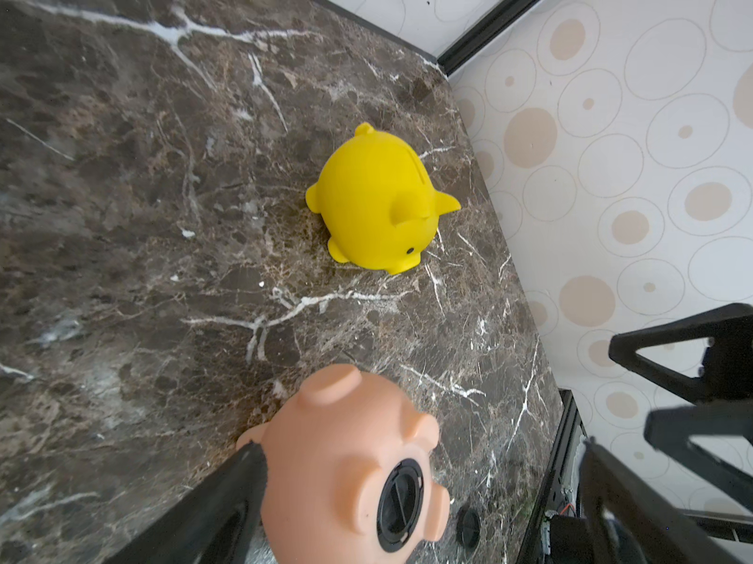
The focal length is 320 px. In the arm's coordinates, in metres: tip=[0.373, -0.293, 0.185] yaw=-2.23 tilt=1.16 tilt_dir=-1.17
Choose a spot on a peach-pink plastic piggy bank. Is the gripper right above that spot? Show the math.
Peach-pink plastic piggy bank: at (356, 502)
Spot straight below the gripper: (216, 455)
Error right in the image ≈ 0.033 m
Error up in the image ≈ -0.018 m
Image right, in the arm's axes = (cos(yaw), sin(yaw)) = (cos(-2.23), sin(-2.23)) = (-0.612, -0.790)
Image up, in the arm's axes = (-sin(yaw), cos(yaw)) = (0.790, -0.612)
Move = error right * image right + error up * image up = 0.033 * (-0.612, -0.790) + (-0.018) * (0.790, -0.612) = (-0.034, -0.015) m
Target = tip + move = (0.373, -0.293) + (-0.034, -0.015) = (0.339, -0.308) m
Length of the move = sqrt((-0.034)^2 + (-0.015)^2) = 0.037 m
Lined up (within 0.02 m)? 0.037 >= 0.02, so no
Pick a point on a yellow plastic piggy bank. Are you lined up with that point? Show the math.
Yellow plastic piggy bank: at (374, 196)
Spot straight below the gripper: (216, 455)
Error right in the image ≈ 0.043 m
Error up in the image ≈ 0.172 m
Image right, in the arm's axes = (cos(yaw), sin(yaw)) = (cos(-2.23), sin(-2.23)) = (-0.612, -0.790)
Image up, in the arm's axes = (-sin(yaw), cos(yaw)) = (0.790, -0.612)
Move = error right * image right + error up * image up = 0.043 * (-0.612, -0.790) + 0.172 * (0.790, -0.612) = (0.110, -0.139) m
Target = tip + move = (0.373, -0.293) + (0.110, -0.139) = (0.483, -0.432) m
Length of the move = sqrt(0.110^2 + (-0.139)^2) = 0.177 m
Lined up (within 0.02 m)? 0.177 >= 0.02, so no
